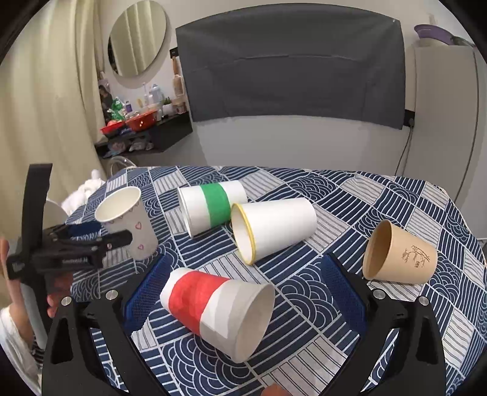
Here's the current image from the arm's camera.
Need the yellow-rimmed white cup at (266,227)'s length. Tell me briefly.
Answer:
Best guess, 4.1 inches.
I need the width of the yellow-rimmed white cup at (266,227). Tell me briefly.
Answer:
Best guess: 2.2 inches.
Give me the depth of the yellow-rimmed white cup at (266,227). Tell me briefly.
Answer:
7.3 inches.
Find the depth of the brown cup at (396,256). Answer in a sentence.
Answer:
The brown cup at (396,256) sits about 5.1 inches away.
